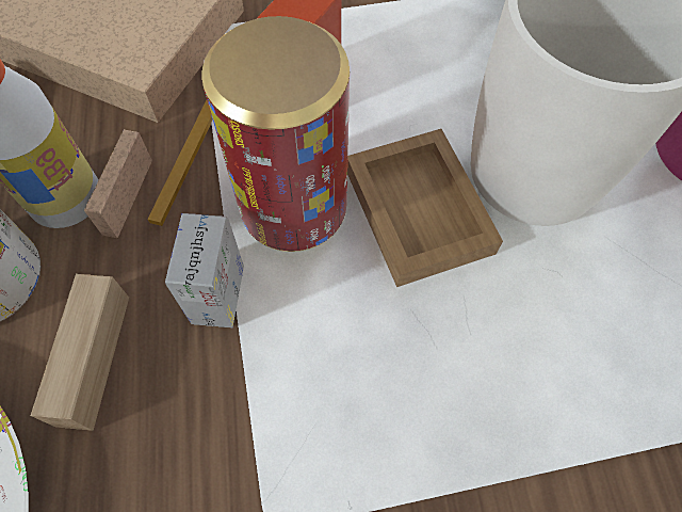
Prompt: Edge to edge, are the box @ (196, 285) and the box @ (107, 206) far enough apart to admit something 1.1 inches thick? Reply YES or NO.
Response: YES

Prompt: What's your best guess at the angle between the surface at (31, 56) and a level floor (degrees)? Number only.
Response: 90

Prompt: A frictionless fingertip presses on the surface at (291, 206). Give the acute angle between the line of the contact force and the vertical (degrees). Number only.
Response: 90

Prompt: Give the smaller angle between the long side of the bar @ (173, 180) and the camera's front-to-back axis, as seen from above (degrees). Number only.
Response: 15

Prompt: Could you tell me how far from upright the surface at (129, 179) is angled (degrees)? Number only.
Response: 0

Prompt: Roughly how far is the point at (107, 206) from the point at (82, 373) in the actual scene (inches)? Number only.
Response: 3.9

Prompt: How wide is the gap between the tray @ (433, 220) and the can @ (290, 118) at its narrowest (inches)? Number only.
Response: 0.3

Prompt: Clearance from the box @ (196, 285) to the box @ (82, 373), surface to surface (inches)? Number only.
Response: 1.6

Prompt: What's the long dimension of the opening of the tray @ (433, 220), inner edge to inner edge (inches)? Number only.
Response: 2.7

